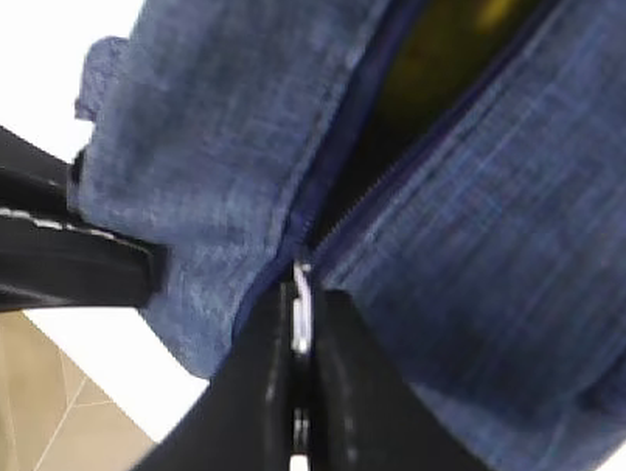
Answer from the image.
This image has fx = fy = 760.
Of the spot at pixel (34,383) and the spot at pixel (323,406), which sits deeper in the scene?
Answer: the spot at pixel (34,383)
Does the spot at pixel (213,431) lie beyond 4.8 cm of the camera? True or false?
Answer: true
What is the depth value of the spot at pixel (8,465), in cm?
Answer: 159.2 cm
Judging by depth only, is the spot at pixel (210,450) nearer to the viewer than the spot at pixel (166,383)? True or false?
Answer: true
